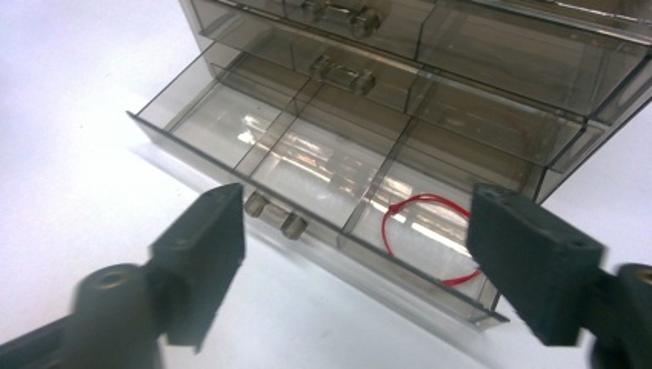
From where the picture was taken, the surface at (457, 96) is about 15 centimetres away.
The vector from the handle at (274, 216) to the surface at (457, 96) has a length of 11 centimetres.
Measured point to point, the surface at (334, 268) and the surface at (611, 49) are 14 centimetres apart.
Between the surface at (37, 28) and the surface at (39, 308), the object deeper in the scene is the surface at (37, 28).
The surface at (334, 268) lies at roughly 18 centimetres from the camera.
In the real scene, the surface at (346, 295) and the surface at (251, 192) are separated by 7 centimetres, point to point.
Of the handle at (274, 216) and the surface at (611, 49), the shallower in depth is the surface at (611, 49).
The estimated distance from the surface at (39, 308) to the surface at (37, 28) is 27 centimetres.
